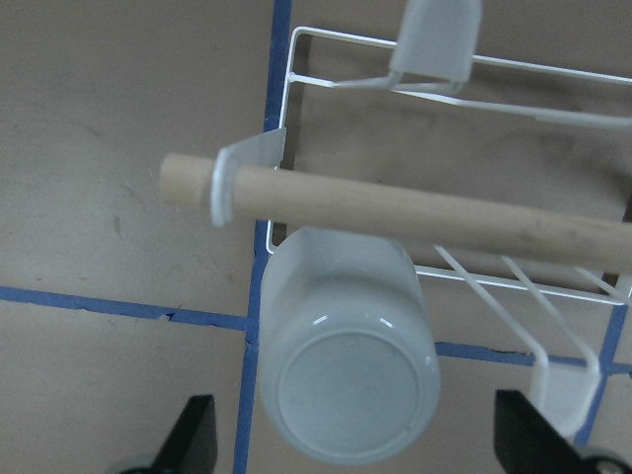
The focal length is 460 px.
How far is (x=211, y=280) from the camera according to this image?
30.5 cm

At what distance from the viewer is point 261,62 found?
0.268 m

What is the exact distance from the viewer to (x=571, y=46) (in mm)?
263

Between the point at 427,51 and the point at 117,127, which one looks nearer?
the point at 427,51

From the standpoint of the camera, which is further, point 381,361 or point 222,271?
point 222,271

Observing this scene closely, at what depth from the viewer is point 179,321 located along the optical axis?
0.312 meters

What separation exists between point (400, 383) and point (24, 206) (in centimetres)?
27.2

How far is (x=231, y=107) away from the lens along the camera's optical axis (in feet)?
0.903

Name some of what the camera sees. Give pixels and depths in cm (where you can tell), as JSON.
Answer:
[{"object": "ikea cup", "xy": [345, 379], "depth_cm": 14.0}, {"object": "white wire rack", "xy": [434, 35]}]

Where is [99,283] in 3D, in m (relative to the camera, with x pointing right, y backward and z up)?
(-0.146, -0.307, -0.030)

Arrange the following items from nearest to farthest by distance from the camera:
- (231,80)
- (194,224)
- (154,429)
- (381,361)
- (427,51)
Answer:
1. (427,51)
2. (381,361)
3. (231,80)
4. (194,224)
5. (154,429)

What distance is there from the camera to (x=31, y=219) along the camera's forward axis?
0.297 meters

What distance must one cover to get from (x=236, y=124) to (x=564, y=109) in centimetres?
19.6

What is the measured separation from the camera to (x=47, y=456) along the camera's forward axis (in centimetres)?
34.5

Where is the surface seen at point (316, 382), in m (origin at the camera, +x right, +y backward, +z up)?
(0.000, -0.141, -0.044)

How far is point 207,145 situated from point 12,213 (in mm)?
137

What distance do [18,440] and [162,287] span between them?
0.173 metres

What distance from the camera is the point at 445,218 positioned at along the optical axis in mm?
112
